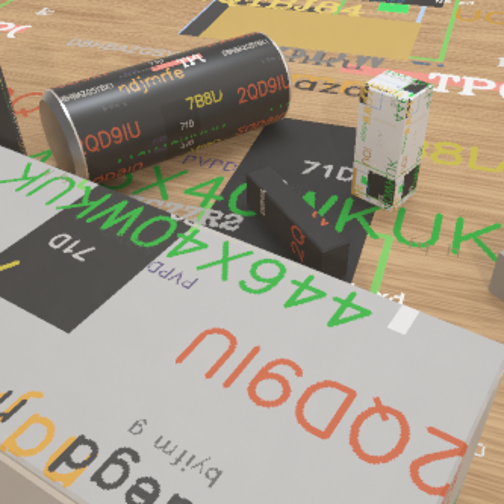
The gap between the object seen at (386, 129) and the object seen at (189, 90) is 0.064 m.
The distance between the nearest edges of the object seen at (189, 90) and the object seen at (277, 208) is 0.045 m.
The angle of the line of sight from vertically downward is 50°.
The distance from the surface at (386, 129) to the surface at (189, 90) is 0.106 m.
